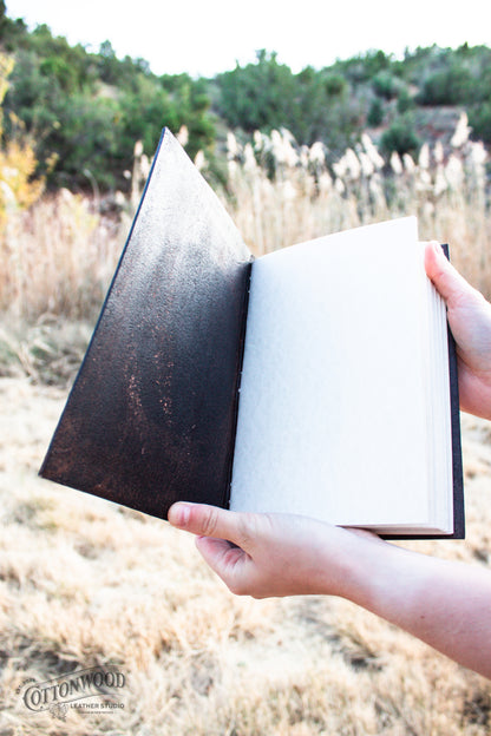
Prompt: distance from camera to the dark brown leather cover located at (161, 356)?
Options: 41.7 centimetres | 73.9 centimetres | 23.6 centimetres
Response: 41.7 centimetres

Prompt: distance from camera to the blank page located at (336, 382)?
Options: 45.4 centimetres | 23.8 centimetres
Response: 45.4 centimetres

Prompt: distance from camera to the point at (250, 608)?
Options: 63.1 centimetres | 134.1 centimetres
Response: 63.1 centimetres

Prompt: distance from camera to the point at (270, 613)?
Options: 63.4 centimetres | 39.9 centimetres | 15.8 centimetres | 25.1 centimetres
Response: 63.4 centimetres

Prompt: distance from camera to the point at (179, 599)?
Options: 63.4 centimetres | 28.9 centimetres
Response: 63.4 centimetres

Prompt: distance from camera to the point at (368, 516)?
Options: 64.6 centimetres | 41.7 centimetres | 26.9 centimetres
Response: 41.7 centimetres

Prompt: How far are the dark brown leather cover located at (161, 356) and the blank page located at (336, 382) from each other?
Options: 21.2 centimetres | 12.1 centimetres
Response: 12.1 centimetres

